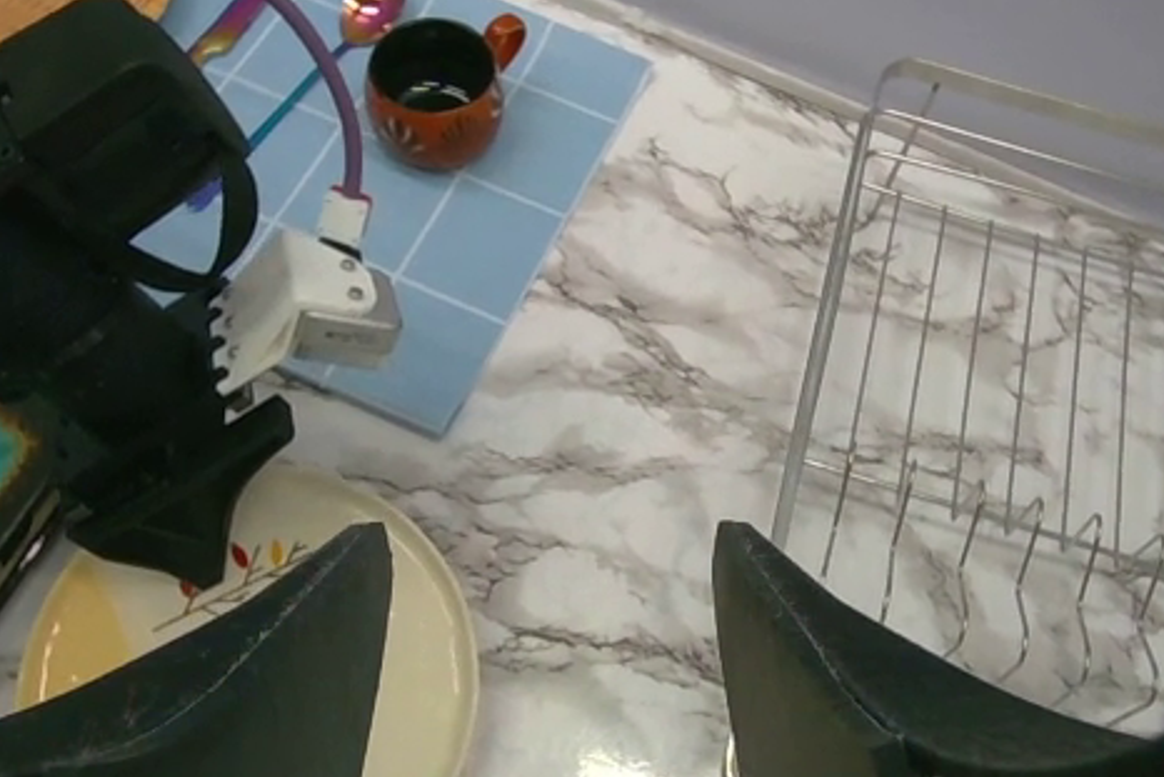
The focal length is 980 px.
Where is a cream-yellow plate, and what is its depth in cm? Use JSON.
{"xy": [108, 613], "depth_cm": 46.5}
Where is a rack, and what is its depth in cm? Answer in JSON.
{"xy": [1077, 438], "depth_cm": 57.0}
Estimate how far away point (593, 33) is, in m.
0.662
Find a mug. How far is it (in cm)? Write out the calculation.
Pixel: (435, 98)
Endpoints: (413, 166), (454, 24)
Size in the image = sqrt((454 - 413)**2 + (166 - 24)**2) = 148 px
Physical size ~ 8.8 cm
Depth = focal length * physical size / size in the image = 980 * 8.8 / 148 = 58.3 cm
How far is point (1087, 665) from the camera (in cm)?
51.6
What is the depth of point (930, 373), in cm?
57.9
